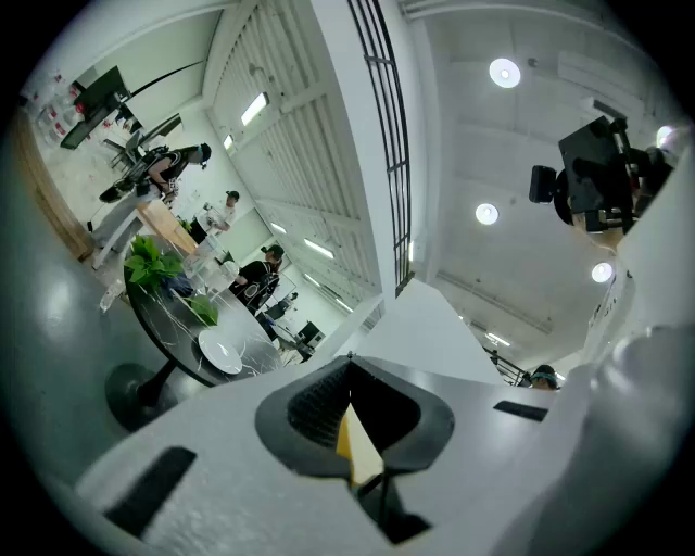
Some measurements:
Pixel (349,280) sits 4.47m from the camera.
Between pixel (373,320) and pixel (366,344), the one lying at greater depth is pixel (373,320).
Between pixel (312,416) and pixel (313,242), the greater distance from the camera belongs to pixel (313,242).
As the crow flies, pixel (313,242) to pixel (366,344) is 2.91m.
